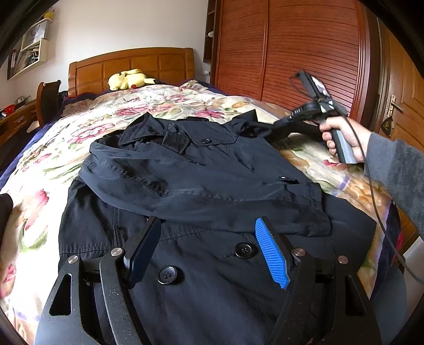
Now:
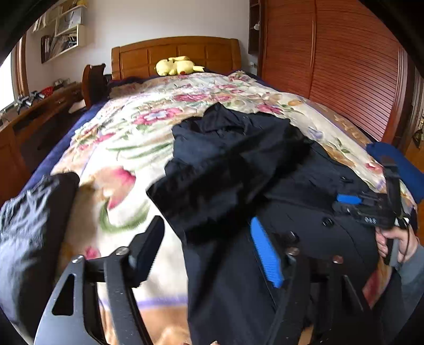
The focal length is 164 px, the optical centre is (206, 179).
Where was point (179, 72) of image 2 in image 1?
[130, 86]
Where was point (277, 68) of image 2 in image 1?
[230, 73]
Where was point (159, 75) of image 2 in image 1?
[111, 90]
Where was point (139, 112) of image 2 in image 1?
[78, 130]
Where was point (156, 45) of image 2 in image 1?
[110, 59]
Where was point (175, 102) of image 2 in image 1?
[114, 117]
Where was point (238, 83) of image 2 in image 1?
[187, 92]
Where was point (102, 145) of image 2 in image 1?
[37, 167]
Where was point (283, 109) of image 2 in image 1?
[225, 112]
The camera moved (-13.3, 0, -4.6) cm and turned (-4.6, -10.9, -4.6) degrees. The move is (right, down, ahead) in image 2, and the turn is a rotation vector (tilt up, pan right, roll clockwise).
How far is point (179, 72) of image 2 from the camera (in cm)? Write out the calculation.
Match in image 1: (130, 86)
Lens distortion: too large to triangulate
Depth ≈ 123.6 cm
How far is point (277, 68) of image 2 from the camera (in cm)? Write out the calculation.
Match in image 1: (230, 73)
Lens distortion: too large to triangulate
Depth ≈ 109.4 cm
